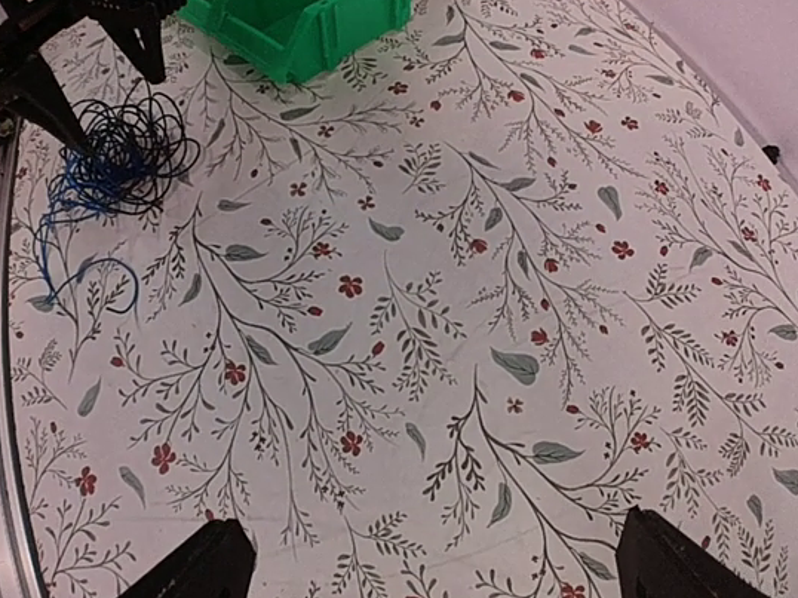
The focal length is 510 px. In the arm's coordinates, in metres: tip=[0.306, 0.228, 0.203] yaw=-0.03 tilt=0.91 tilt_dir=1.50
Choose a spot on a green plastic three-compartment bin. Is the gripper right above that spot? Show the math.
Green plastic three-compartment bin: pixel (306, 11)
Going straight down, the gripper lands at: (412, 532)
Offset right in the image: about -0.086 m
Offset up in the image: about 0.367 m
Image right, in the arm's axes = (cos(yaw), sin(yaw)) = (cos(-0.03), sin(-0.03)) = (1.000, -0.030)
Image up, in the arm's axes = (-sin(yaw), cos(yaw)) = (0.030, 1.000)
Move = offset right * image right + offset up * image up = -0.086 * (1.000, -0.030) + 0.367 * (0.030, 1.000) = (-0.075, 0.370) m
Goal = tip + move = (0.306, 0.228) + (-0.075, 0.370) = (0.231, 0.598) m
Length of the move = sqrt((-0.075)^2 + 0.370^2) = 0.378 m
Lined up (within 0.02 m)? 0.378 >= 0.02, so no
